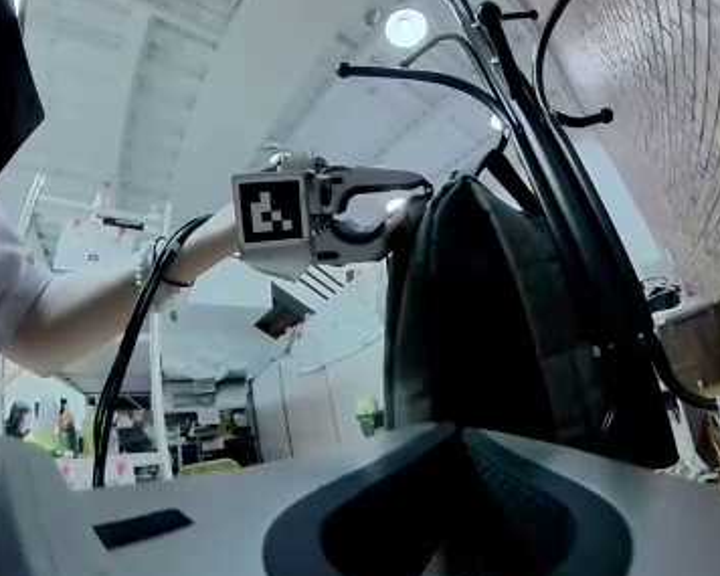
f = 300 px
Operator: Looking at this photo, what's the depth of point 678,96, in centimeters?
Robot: 52.3 centimeters.
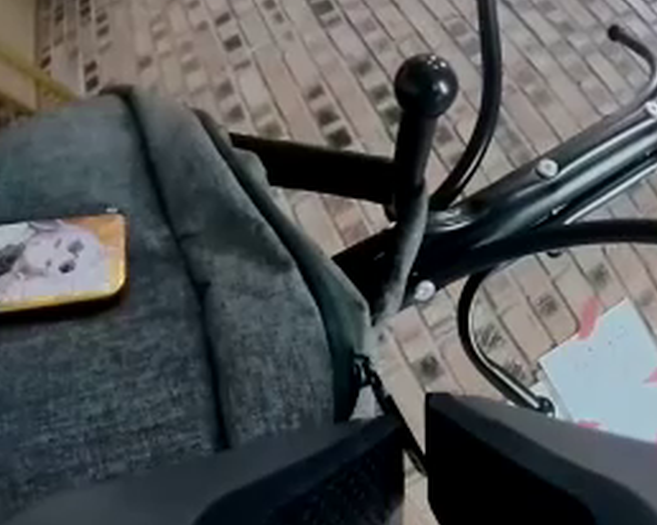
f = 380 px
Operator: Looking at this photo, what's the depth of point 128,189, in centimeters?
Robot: 14.1 centimeters.
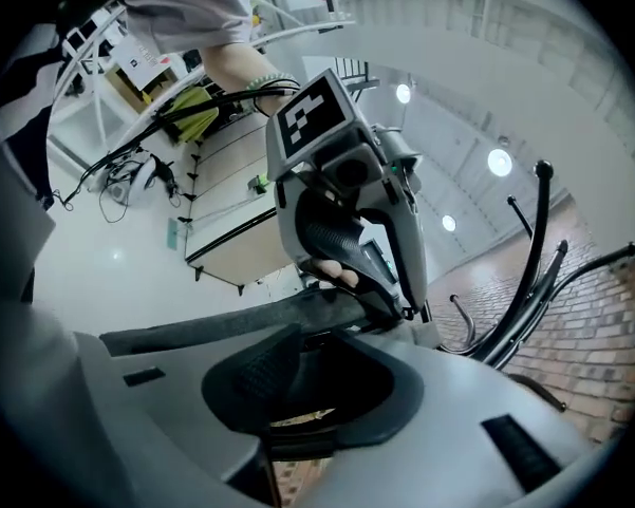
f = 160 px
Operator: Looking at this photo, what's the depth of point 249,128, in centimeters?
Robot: 187.6 centimeters.
